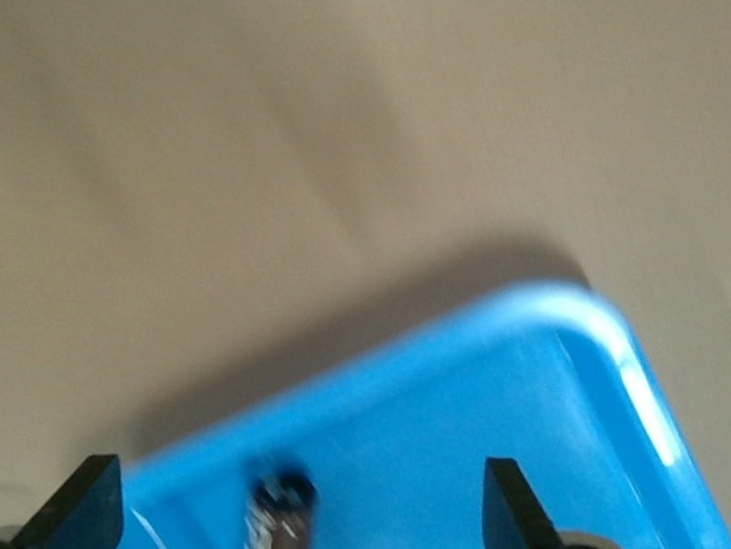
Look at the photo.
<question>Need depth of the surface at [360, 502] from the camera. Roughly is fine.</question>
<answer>roughly 29 centimeters</answer>
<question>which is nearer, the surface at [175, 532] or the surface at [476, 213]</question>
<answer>the surface at [476, 213]</answer>
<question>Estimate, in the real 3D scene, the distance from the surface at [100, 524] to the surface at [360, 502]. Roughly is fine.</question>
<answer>roughly 17 centimeters</answer>
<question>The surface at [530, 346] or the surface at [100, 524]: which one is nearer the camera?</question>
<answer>the surface at [100, 524]</answer>
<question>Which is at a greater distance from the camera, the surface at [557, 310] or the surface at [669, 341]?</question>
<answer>the surface at [669, 341]</answer>
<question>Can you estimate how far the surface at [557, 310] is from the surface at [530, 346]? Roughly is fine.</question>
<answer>roughly 4 centimeters</answer>
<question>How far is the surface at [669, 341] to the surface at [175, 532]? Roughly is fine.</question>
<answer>roughly 24 centimeters</answer>
